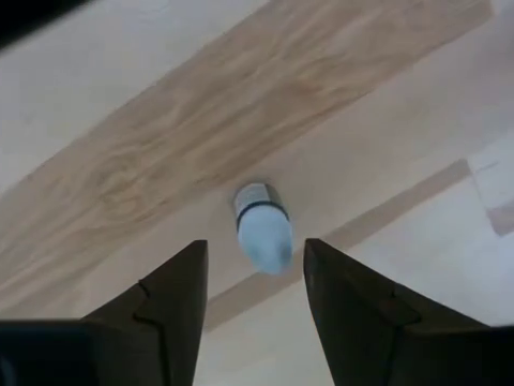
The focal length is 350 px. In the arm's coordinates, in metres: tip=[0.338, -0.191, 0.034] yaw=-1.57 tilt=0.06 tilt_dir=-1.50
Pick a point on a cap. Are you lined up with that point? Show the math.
Cap: at (265, 238)
Where the gripper would land: (255, 242)
Gap right in the picture ≈ 0.003 m
Gap up in the picture ≈ 0.001 m
Picture right, in the arm's axes = (cos(yaw), sin(yaw)) = (cos(-1.57), sin(-1.57)) = (0.001, -1.000)
Picture up, in the arm's axes = (-sin(yaw), cos(yaw)) = (1.000, 0.001)
Move = gap right × picture right + gap up × picture up = 0.003 × (0.001, -1.000) + 0.001 × (1.000, 0.001) = (0.001, -0.003) m
Goal = tip + move = (0.338, -0.191) + (0.001, -0.003) = (0.339, -0.194) m
Distance to move = √(0.001² + (-0.003)²) = 0.003 m
Lined up (within 0.02 m)? 0.003 < 0.02, so yes
